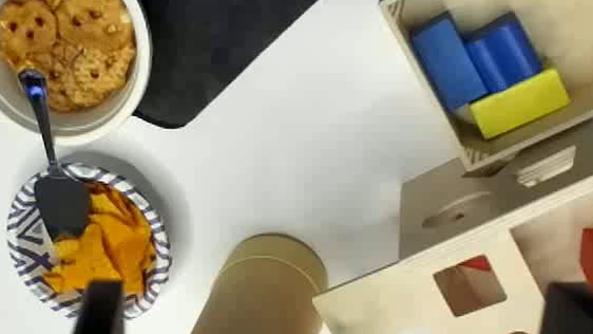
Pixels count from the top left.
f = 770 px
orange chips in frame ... Yes.
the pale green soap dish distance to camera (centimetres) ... Pale green soap dish not found.
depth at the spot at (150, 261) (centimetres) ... 65.3
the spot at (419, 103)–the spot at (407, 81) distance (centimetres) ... 1.8
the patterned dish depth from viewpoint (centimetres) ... 65.8
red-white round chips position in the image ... Not visible.
